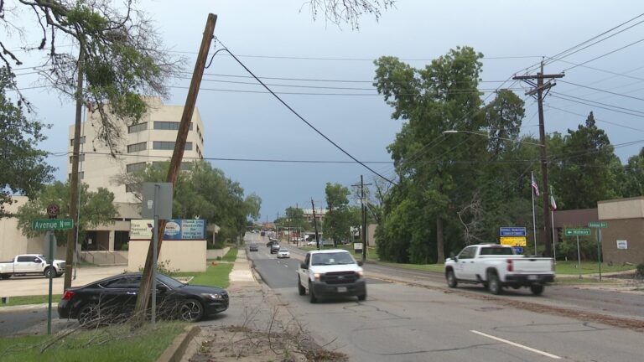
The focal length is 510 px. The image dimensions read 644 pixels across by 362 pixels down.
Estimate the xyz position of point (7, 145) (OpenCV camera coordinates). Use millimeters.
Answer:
(-9401, -1064, 15125)

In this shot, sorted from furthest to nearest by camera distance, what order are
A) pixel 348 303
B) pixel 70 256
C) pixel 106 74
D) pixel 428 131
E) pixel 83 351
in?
1. pixel 428 131
2. pixel 70 256
3. pixel 348 303
4. pixel 106 74
5. pixel 83 351

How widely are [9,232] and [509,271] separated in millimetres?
50340

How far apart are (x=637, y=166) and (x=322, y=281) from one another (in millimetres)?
67544

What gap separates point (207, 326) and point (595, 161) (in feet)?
180

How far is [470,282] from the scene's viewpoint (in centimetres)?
2055

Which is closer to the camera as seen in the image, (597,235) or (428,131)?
(597,235)

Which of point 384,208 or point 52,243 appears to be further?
point 384,208

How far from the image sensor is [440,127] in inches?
1923

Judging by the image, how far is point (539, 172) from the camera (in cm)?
5684

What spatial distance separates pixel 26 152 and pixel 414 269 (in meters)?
32.7

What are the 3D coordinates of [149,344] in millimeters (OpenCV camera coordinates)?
(-2460, 2340, 7230)

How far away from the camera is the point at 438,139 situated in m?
48.5

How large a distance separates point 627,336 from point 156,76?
10.2 meters

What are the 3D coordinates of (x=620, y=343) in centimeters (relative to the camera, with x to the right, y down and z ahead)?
(514, 280, 871)

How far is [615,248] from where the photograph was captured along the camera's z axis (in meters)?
36.4

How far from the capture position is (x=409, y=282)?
2530cm

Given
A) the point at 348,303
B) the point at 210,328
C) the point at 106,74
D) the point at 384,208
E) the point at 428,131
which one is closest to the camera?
the point at 106,74

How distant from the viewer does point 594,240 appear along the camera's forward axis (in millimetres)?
40156

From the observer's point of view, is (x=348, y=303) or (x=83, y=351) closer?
(x=83, y=351)

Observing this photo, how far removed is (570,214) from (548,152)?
49.5 feet

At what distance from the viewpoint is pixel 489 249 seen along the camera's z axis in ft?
65.1

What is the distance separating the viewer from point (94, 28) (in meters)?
8.88
